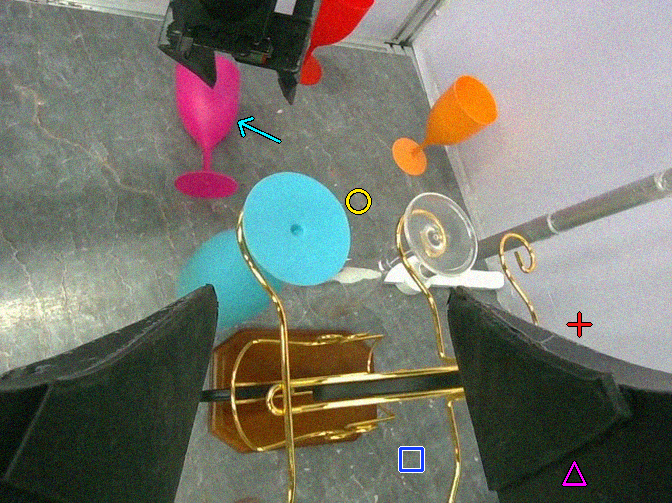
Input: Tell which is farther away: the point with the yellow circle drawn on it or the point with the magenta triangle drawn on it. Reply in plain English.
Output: Farther: the point with the yellow circle drawn on it
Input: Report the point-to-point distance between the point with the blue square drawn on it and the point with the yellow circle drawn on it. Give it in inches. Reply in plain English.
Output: Estimated: 14.9 in.
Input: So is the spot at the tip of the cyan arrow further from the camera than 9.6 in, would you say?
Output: yes
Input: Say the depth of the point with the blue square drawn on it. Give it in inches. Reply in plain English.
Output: Maybe 21.6 in.
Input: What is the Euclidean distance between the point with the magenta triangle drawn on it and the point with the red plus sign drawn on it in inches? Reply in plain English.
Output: ~24.4 in
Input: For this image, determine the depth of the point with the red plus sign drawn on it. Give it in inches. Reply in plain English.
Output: 23.7 in, roughly.
